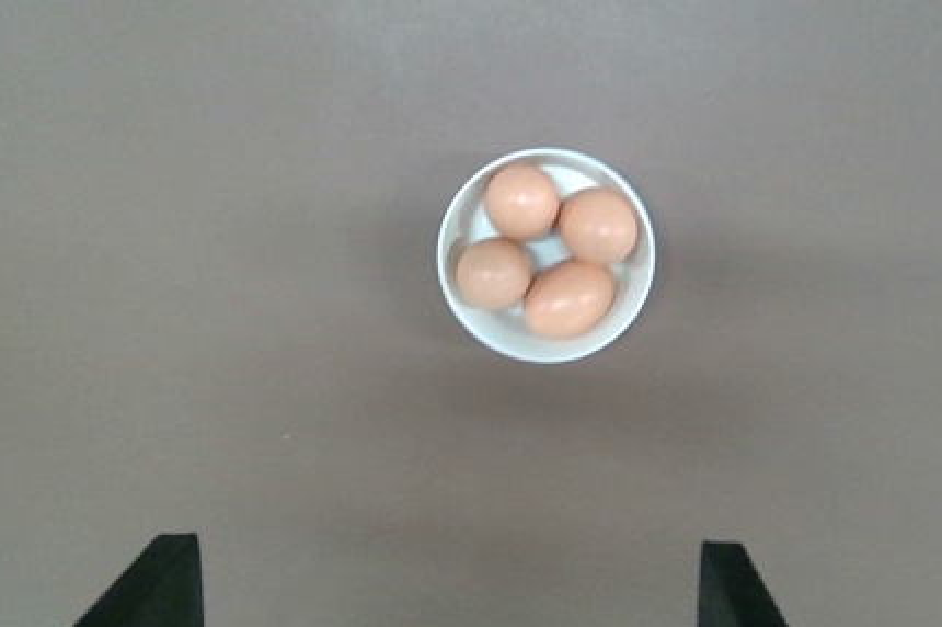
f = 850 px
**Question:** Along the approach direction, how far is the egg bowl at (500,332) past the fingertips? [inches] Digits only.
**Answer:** 12.5

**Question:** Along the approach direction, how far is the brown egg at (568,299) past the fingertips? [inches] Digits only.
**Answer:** 12.0

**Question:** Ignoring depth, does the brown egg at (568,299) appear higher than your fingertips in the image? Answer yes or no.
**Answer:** yes

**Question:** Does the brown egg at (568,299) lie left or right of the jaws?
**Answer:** right

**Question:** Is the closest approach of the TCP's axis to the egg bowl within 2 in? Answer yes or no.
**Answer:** yes

